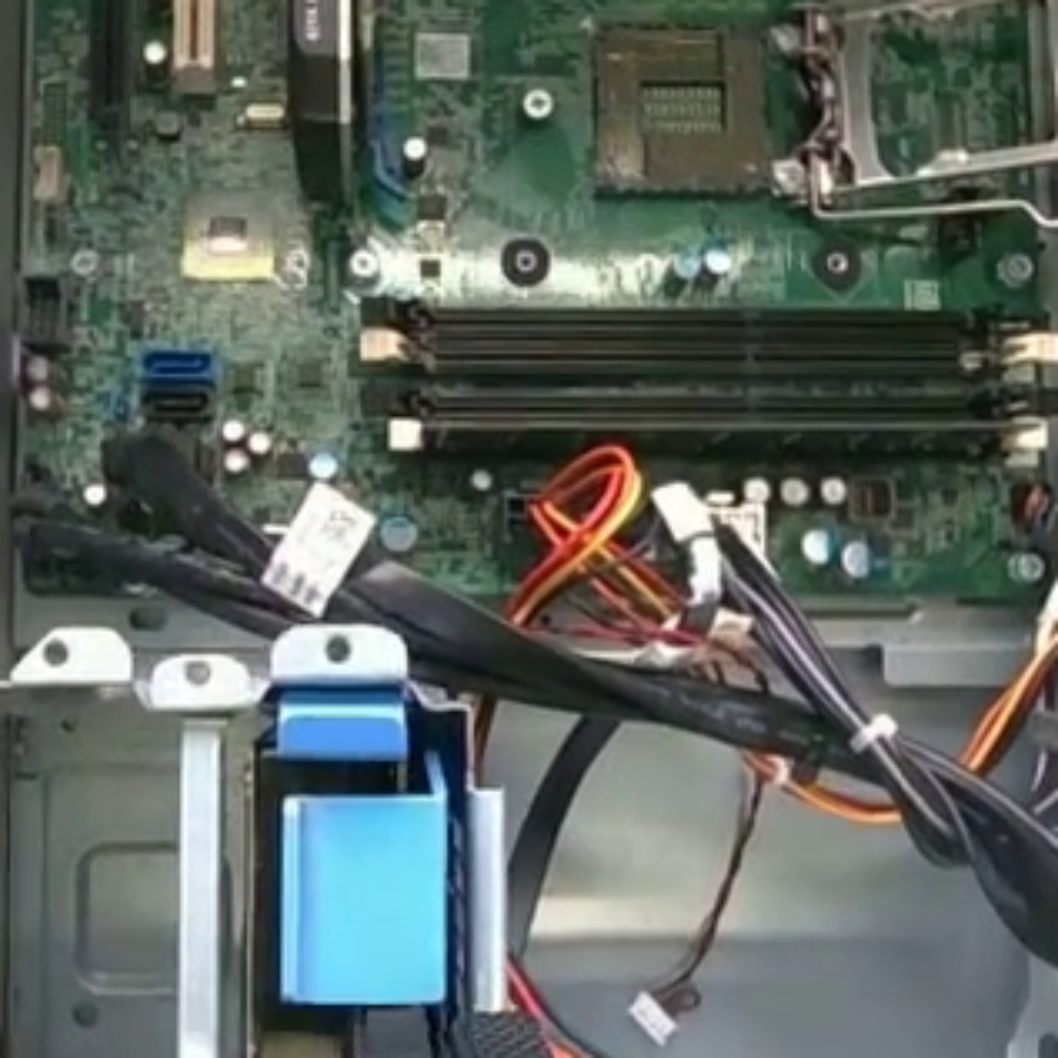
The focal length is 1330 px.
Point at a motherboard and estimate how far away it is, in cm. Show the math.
Position in the image: (482, 141)
Opposite edges: (31, 175), (1039, 175)
Apparent span = 1039 - 31 = 1008 px
Physical span ~ 23.4 cm
Distance from the camera = focal length * physical span / apparent span = 1330 * 23.4 / 1008 = 30.9 cm
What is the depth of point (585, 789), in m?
0.327
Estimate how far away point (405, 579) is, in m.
0.241
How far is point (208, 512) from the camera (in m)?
0.249
